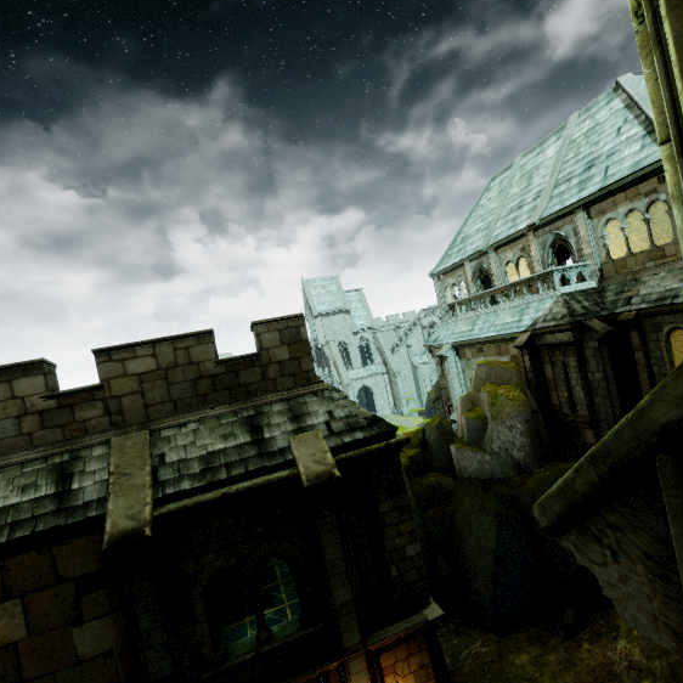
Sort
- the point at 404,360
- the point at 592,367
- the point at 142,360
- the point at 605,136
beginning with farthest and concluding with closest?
the point at 404,360 → the point at 605,136 → the point at 592,367 → the point at 142,360

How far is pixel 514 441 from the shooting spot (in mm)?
16176

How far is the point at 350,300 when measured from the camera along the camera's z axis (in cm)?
5758

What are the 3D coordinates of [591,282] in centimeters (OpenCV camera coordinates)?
(1194, -276, 1854)

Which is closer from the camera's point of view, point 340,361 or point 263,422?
point 263,422

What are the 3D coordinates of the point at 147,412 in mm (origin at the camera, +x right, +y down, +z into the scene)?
(-4602, 1716, 9244)

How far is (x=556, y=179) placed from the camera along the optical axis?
69.9 feet

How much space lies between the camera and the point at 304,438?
9198 mm

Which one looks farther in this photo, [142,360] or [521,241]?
[521,241]

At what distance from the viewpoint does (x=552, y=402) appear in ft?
60.3

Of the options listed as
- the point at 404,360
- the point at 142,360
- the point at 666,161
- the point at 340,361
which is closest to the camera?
the point at 666,161

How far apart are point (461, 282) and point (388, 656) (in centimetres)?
2429

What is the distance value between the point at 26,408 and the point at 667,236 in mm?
35931

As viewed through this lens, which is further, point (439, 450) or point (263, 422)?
point (439, 450)

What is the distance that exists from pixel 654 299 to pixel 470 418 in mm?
8649

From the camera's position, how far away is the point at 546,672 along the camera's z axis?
12.1 m

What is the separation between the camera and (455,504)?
17.7 metres

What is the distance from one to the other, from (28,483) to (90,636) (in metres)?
3.26

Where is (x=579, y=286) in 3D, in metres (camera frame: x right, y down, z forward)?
(11.18, -2.55, 18.25)

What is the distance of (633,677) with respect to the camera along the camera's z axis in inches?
438

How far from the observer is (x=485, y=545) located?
1520 centimetres

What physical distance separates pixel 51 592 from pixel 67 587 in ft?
0.85

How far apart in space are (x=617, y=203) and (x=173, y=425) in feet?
64.6
